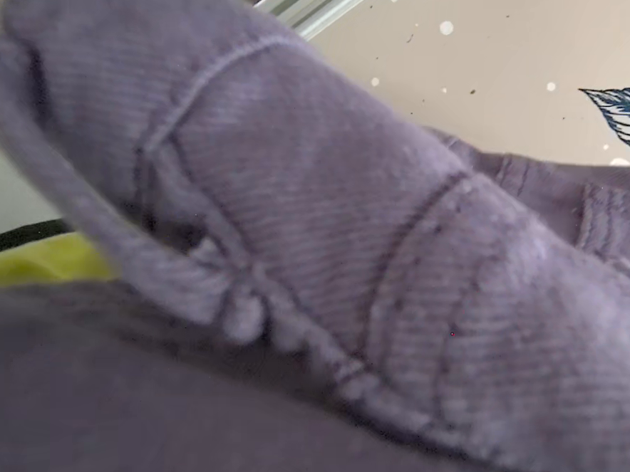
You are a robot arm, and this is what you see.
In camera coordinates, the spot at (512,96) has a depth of 0.420 metres.
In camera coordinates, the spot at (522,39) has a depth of 0.413 metres.
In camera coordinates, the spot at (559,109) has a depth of 0.398 metres.
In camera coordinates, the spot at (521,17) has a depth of 0.412 metres.
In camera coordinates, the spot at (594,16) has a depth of 0.380 metres.
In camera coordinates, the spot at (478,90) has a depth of 0.435 metres.
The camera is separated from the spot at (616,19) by 0.370 metres.
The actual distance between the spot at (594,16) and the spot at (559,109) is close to 0.085 metres.
